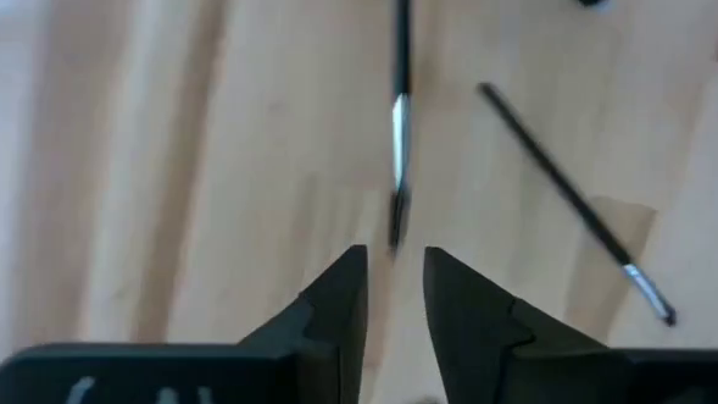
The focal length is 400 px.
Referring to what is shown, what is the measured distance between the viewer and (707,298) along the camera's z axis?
7.04 inches

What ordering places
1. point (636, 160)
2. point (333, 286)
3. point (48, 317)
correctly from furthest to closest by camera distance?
point (48, 317), point (636, 160), point (333, 286)

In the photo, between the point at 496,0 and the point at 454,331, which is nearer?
the point at 454,331

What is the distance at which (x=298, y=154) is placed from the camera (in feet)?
0.613

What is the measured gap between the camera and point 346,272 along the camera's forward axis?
8.6 centimetres

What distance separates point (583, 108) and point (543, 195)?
44 mm

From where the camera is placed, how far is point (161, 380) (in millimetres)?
35

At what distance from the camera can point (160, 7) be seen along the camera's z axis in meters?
0.187

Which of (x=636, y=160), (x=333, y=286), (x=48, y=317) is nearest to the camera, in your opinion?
(x=333, y=286)

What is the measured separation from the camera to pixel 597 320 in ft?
0.599

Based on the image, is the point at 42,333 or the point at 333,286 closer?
the point at 333,286

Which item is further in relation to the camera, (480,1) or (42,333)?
(42,333)

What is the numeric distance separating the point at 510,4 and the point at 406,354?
17.0cm

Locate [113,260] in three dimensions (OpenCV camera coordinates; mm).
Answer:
(-120, 29, 195)

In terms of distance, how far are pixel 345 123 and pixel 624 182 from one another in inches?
5.20

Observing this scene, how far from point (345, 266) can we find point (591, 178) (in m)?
0.145

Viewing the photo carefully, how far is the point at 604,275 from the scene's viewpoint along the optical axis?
18.1 cm

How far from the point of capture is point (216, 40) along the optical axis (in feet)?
0.612

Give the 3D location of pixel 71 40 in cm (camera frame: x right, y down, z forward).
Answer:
(-13.9, -7.8, 19.0)

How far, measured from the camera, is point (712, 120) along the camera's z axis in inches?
6.88

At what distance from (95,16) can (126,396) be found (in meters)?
0.214

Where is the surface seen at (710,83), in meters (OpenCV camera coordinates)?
(0.159, -0.054, 0.174)

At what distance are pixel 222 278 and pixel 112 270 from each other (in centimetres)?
5.5
